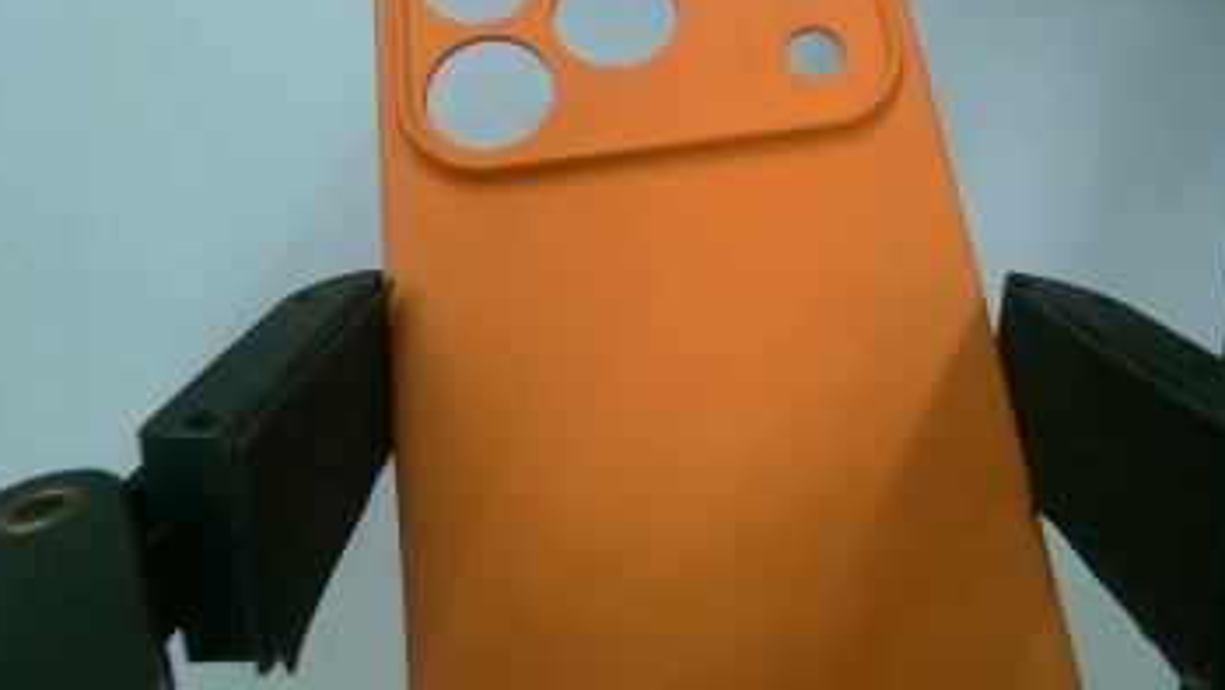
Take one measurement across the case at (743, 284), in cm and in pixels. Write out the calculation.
Physical size: about 6.8 cm
Edges: (392, 304), (975, 272)
Size in the image = sqrt((975 - 392)^2 + (304 - 272)^2) = 584 px
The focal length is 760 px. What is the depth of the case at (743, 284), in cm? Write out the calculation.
Depth = focal length * physical size / size in the image = 760 * 6.8 / 584 = 8.8 cm
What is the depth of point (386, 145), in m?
0.09
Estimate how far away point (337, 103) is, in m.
0.26
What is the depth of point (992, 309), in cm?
19.8
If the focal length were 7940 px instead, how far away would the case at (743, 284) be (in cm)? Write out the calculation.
Depth = focal length * physical size / size in the image = 7940 * 6.8 / 584 = 92.5 cm
